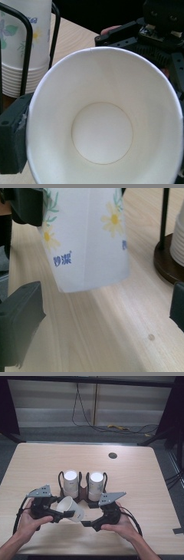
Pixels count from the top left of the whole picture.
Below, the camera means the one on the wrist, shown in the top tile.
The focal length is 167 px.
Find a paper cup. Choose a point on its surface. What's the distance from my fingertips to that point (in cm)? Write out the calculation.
Where the fingertips would meet: at (93, 103), depth ~ 11.4 cm
Paper cup: at (104, 126), depth ~ 11.0 cm
Ahead = object depth - fingertip depth = 11.0 - 11.4 = -0.4 cm
Right of the fingertips ~ 0.7 cm
Down from the fingertips ~ 1.5 cm
Straight-line distance = sqrt(ahead**2 + right**2 + down**2) = sqrt((-0.4)**2 + 0.7**2 + 1.5**2) = 1.7 cm
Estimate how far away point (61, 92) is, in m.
0.09
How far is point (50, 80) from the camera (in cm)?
8.2
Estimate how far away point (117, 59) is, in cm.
8.2
